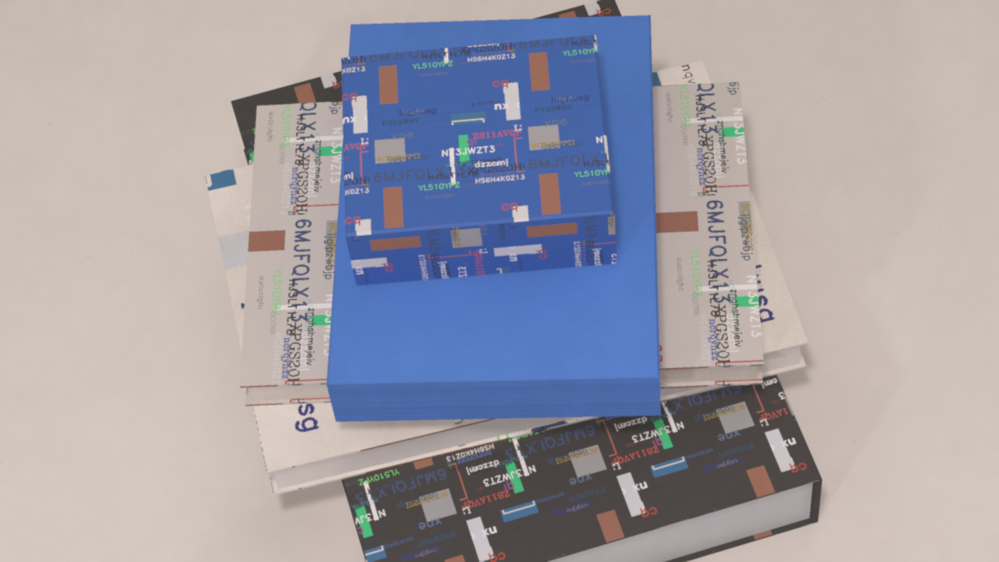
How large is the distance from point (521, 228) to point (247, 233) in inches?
5.12

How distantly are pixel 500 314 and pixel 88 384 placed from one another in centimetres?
18.4

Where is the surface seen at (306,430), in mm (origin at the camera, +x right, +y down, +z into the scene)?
(-66, 51, 788)

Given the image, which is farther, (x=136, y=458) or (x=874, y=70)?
(x=874, y=70)

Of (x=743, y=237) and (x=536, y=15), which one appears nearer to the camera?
(x=743, y=237)

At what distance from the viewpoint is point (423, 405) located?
763 mm

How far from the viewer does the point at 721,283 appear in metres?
0.794

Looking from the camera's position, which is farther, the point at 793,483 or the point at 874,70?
the point at 874,70

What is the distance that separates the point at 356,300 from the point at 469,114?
7.2 centimetres

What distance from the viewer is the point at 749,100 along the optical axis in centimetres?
91.4

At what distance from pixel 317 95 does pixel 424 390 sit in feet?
0.582

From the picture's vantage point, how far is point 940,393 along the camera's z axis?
0.835m

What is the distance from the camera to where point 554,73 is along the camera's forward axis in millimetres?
778

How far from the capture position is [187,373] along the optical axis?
0.861 metres

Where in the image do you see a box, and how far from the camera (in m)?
(476,161), 0.760 m

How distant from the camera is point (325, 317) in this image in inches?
31.39

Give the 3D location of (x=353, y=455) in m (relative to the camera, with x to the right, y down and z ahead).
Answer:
(-0.049, 0.059, 0.787)

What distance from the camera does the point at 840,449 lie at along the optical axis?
2.706ft
